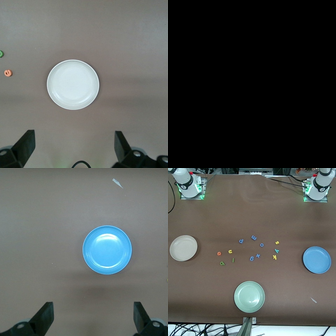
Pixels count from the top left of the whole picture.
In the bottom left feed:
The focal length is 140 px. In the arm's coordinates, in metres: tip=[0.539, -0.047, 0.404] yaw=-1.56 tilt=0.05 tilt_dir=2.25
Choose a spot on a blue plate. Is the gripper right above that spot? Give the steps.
Blue plate: at (107, 249)
Going straight down, the gripper lands at: (104, 256)
Offset right in the image ≈ 0.016 m
Offset up in the image ≈ 0.030 m
Image right, in the arm's axes = (cos(yaw), sin(yaw)) = (cos(-1.56), sin(-1.56)) = (0.011, -1.000)
Image up, in the arm's axes = (-sin(yaw), cos(yaw)) = (1.000, 0.011)
Move = offset right × image right + offset up × image up = 0.016 × (0.011, -1.000) + 0.030 × (1.000, 0.011) = (0.030, -0.016) m
New position = tip + move = (0.539, -0.047) + (0.030, -0.016) = (0.569, -0.063) m
Length of the move = √(0.030² + (-0.016)²) = 0.034 m
Lined up (within 0.02 m)? 0.034 ≥ 0.02, so no
